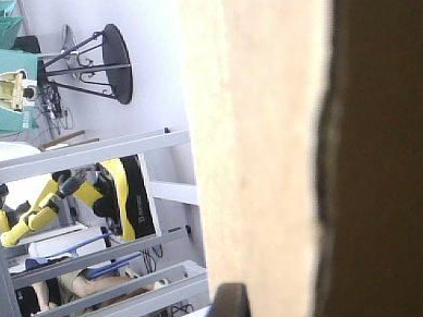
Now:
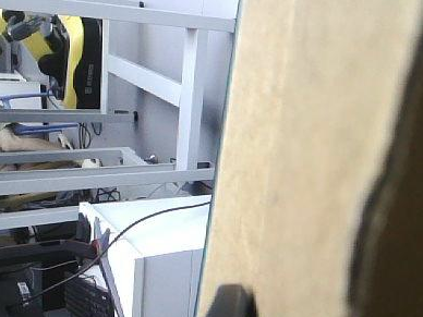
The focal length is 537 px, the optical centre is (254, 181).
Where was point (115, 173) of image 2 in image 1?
[182, 287]
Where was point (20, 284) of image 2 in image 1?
out of view
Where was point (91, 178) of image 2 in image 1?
[162, 297]
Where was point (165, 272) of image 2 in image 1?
out of view
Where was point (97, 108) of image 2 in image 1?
[153, 232]
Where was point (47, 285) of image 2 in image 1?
out of view
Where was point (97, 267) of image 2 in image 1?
out of view
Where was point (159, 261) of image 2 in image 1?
out of view
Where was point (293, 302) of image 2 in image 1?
moved
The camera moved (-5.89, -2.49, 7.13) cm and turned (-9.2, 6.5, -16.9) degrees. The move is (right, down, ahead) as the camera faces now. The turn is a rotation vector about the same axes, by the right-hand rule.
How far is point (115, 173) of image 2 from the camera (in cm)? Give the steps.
Match in image 1: (182, 287)
Lens distortion: small
With the camera's turn undone = (182, 287) rotated by (9.2, -6.5, 16.9) degrees = (106, 167)
Shift in x = 106 - 115 = -9 px, too small to triangulate
Estimated depth: about 201.2 cm
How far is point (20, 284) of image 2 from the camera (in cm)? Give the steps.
Match in image 1: out of view, so can't triangulate
Estimated depth: about 139.6 cm
